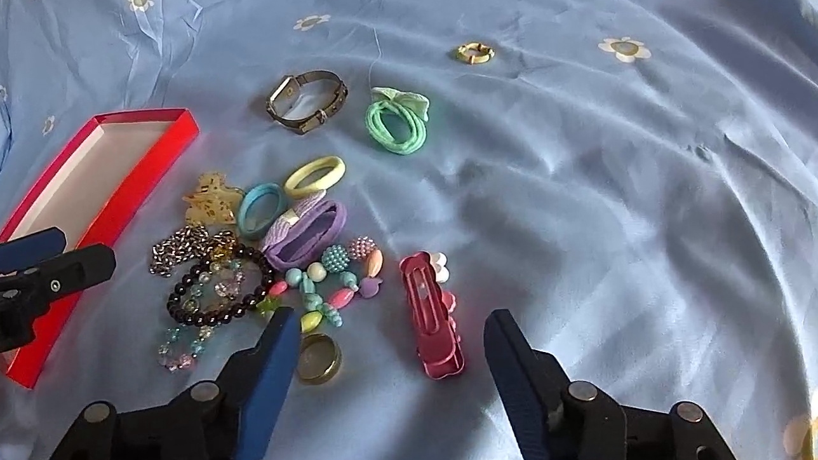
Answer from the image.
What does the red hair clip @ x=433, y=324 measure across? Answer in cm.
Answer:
1.7 cm.
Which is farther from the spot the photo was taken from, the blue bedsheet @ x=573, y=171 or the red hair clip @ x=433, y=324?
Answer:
The blue bedsheet.
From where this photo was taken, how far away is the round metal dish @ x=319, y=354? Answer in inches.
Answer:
6.1 in.
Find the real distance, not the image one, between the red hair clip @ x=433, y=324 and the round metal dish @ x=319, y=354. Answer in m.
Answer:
0.050 m.
